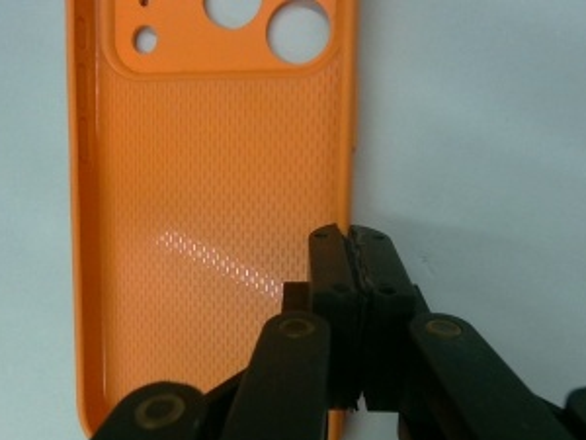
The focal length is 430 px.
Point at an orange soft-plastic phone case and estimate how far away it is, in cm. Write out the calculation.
Location: (211, 126)
Edge pixels: (73, 217), (348, 217)
Apparent size = 348 - 73 = 275 px
Actual size ~ 6.5 cm
Depth = focal length * actual size / apparent size = 430 * 6.5 / 275 = 10.2 cm
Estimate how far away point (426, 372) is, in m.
0.061
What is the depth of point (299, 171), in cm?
9.5
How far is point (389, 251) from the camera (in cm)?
8.4
